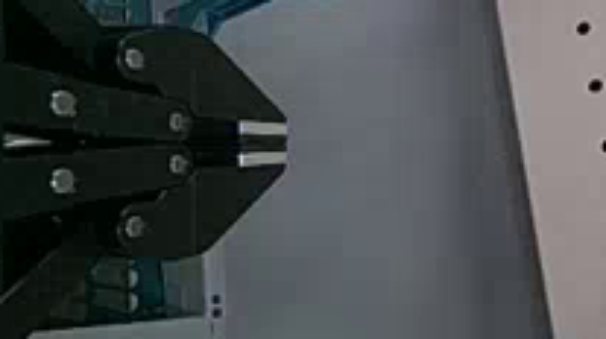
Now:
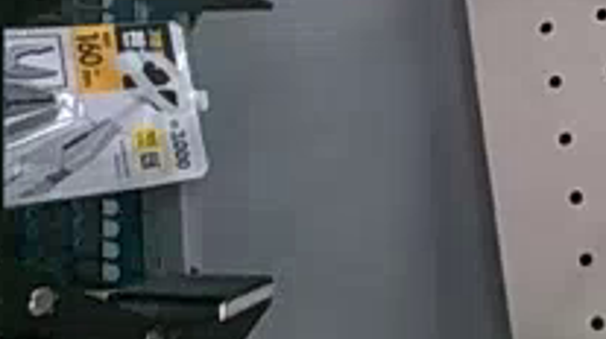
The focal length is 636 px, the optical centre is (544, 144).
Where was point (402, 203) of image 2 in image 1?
[435, 220]
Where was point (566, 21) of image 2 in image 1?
[605, 21]
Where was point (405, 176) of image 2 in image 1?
[437, 192]
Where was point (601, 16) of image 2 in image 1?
out of view
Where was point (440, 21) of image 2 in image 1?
[470, 28]
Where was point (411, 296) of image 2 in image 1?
[447, 319]
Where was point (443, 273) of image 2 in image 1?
[480, 294]
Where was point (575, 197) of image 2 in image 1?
out of view
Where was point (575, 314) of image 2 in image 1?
out of view
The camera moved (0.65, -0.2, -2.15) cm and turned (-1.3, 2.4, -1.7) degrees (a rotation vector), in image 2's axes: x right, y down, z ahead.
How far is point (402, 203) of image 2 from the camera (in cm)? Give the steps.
Match in image 1: (435, 220)
Lens distortion: small
Without the rotation = (435, 220) rotated by (1.3, -2.4, 1.7) degrees = (406, 202)
Disparity in x = 406 − 402 = 4 px, too small to triangulate
Depth ≈ 35.1 cm
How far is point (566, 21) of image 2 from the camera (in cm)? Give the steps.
Match in image 1: (605, 21)
Lens distortion: small
Without the rotation = (605, 21) rotated by (1.3, -2.4, 1.7) degrees = (582, 8)
Disparity in x = 582 − 566 = 16 px
Pixels from centre = 582 − 544 = 38 px
Depth = (focal length × move right − pixels from centre × move ahead) ÷ disparity = (636 × 0.65 − 38 × (-2.15)) ÷ 16 = (413.4 − (-81.7)) ÷ 16 = 495.1 ÷ 16 = 30.9 cm
